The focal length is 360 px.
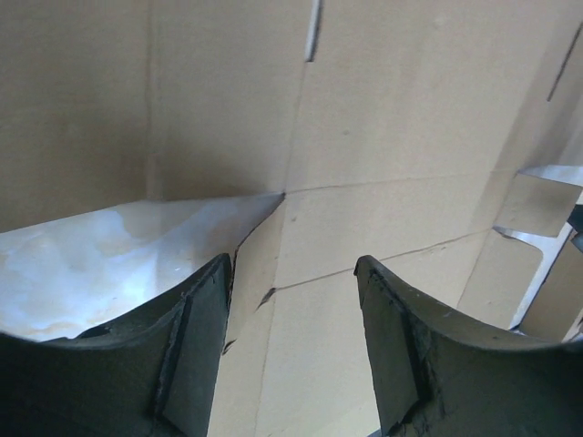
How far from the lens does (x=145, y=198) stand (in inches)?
5.49

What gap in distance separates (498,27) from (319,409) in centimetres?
31.5

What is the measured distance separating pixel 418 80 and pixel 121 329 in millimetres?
193

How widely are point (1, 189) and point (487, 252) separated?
390 millimetres

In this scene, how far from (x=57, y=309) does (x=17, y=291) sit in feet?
0.052

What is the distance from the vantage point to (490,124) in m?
0.266

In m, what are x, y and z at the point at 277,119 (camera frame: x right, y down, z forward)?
(-0.008, -0.044, 0.158)

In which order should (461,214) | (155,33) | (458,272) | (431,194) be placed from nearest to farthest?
(155,33)
(431,194)
(461,214)
(458,272)

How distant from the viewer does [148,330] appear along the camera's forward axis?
0.245 feet

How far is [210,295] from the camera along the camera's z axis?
0.113 metres

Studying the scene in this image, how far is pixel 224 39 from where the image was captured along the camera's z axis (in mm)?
131

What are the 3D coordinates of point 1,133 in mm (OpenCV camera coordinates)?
(-88, -26, 106)

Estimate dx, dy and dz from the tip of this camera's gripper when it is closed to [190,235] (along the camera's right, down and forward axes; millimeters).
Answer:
(-48, -12, 9)

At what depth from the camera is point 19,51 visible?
100 mm

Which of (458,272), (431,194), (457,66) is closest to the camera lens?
(457,66)

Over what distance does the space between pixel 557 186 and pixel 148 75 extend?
0.344 metres

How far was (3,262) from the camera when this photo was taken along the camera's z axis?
12.1cm

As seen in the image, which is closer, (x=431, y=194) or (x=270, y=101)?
(x=270, y=101)

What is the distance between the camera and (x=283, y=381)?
255 mm

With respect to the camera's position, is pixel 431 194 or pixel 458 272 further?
pixel 458 272

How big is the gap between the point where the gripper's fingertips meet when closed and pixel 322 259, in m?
0.072

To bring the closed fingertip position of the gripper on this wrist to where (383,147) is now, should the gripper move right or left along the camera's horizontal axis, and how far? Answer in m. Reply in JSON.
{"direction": "right", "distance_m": 0.050}

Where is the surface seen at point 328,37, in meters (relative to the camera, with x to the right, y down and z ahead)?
(0.014, -0.080, 0.155)

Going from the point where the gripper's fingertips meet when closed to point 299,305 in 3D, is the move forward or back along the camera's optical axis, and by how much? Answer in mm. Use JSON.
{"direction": "forward", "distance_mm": 76}

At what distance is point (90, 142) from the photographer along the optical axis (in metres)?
0.120

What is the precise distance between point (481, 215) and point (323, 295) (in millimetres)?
185

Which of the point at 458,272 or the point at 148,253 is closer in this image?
the point at 148,253
